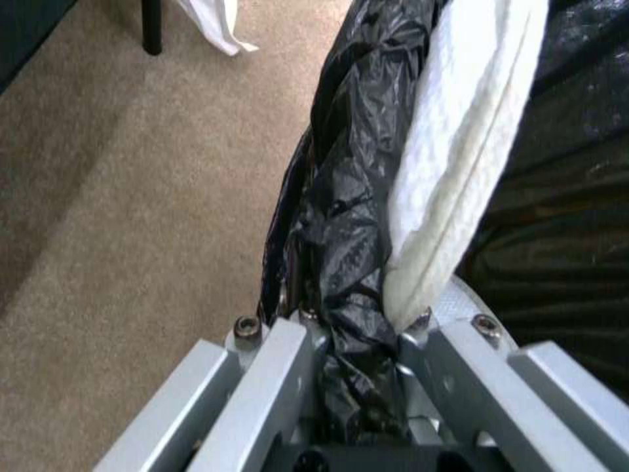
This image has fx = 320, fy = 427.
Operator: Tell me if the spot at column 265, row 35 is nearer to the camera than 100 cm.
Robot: yes
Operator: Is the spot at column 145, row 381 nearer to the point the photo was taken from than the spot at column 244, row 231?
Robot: yes
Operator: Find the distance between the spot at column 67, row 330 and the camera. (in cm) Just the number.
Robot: 34.1
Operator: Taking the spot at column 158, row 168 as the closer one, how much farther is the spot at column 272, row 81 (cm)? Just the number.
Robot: 12.8
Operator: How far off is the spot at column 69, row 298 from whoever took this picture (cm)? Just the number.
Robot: 35.0
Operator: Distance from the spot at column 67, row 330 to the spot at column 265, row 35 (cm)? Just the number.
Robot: 46.2
